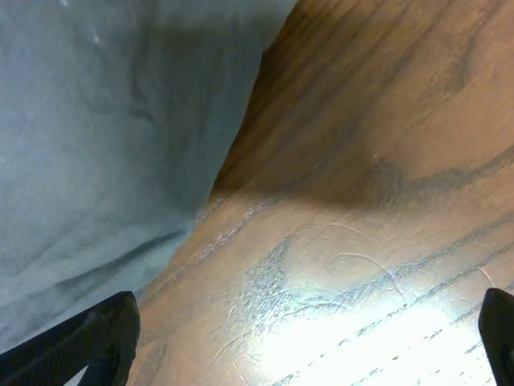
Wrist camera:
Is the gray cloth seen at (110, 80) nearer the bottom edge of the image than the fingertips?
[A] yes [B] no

B

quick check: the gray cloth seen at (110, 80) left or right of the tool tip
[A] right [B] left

B

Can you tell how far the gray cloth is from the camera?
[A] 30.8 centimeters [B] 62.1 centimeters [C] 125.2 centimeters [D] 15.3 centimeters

D

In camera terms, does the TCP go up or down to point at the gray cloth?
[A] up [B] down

A

